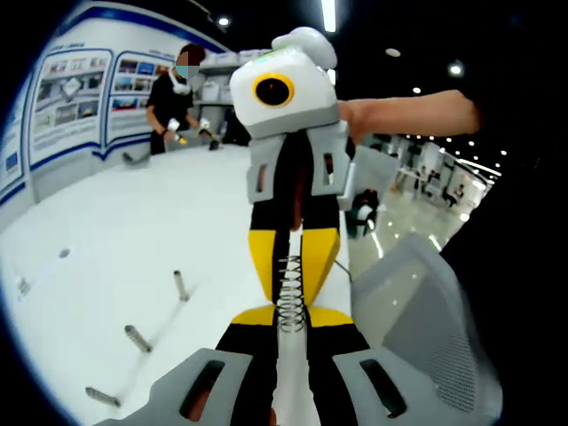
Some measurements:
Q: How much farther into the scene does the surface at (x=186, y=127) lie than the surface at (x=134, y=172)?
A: by 61.9cm
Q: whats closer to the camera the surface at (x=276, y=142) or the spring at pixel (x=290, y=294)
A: Looks like the spring at pixel (x=290, y=294).
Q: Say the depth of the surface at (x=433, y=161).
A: Somewhere near 438.7cm.
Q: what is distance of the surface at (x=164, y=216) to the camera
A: About 42.5cm from the camera.
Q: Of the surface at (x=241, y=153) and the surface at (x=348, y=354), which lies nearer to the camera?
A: Going with the surface at (x=348, y=354).
